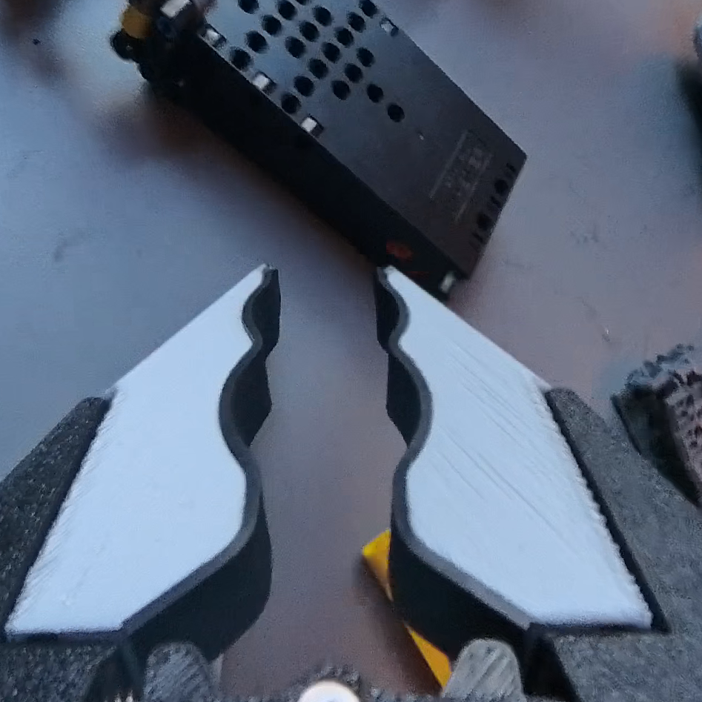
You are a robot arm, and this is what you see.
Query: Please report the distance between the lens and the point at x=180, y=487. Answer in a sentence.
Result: The point at x=180, y=487 is at a depth of 79 mm.
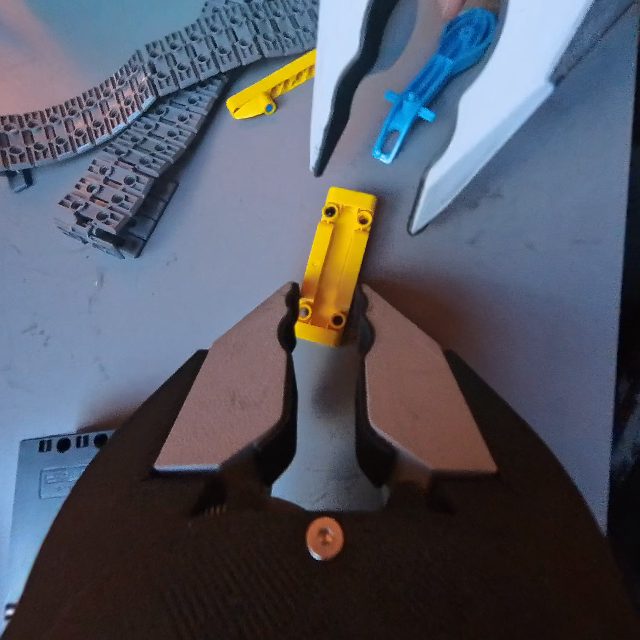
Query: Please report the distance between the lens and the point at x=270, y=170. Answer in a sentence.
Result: The point at x=270, y=170 is at a depth of 174 mm.
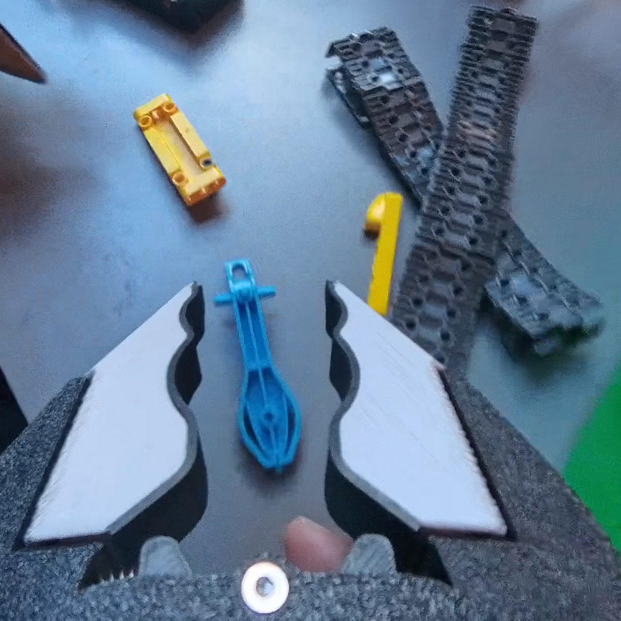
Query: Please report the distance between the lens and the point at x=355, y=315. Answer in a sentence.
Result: The point at x=355, y=315 is at a depth of 117 mm.
